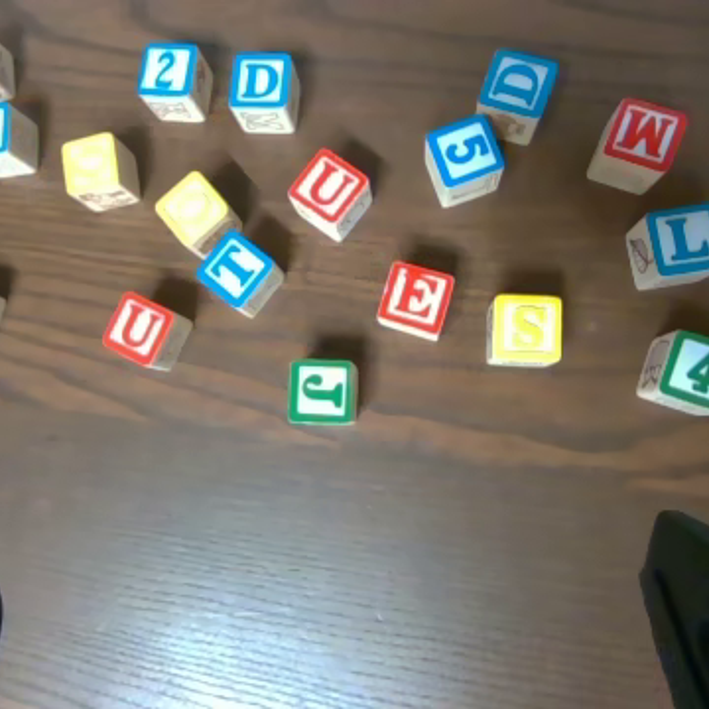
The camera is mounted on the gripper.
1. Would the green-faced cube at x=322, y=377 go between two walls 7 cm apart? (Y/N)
Y.
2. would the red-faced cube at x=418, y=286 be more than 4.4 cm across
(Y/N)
N.
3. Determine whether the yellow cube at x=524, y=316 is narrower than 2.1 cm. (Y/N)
N.
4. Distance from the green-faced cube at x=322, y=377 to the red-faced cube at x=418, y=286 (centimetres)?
6.3 cm.
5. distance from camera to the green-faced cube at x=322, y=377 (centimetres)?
30.5 cm.
